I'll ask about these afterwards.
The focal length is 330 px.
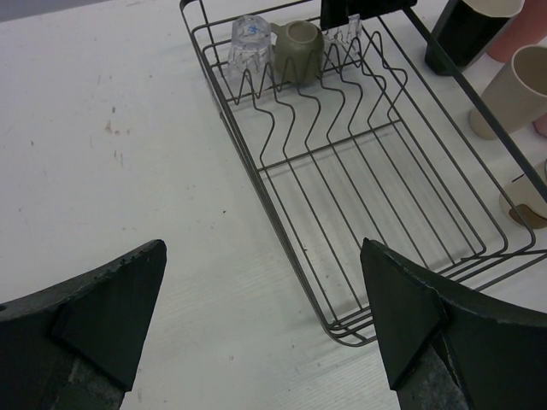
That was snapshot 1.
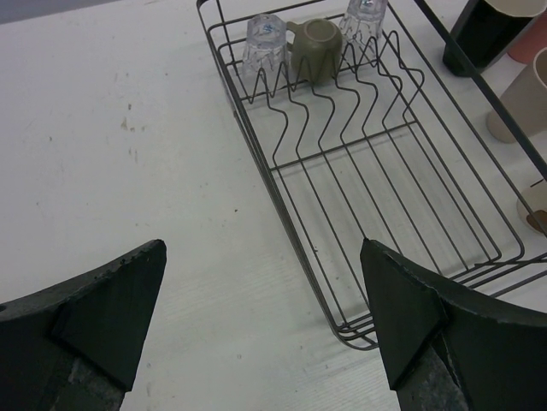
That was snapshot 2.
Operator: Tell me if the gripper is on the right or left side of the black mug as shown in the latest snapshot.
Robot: left
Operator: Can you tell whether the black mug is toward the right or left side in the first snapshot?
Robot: right
